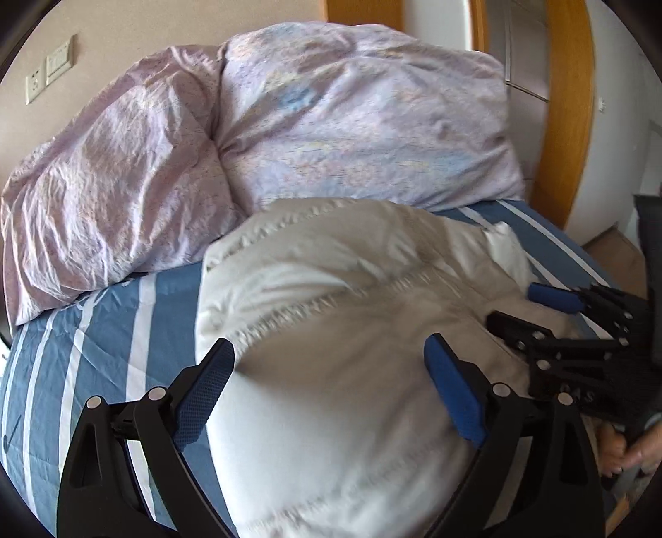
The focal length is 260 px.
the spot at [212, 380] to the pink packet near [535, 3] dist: can't see any pink packet
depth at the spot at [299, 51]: 248 mm
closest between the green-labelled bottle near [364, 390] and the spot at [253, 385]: not in the image
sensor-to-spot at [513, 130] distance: 843 mm
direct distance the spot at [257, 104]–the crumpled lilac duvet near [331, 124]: 106 mm
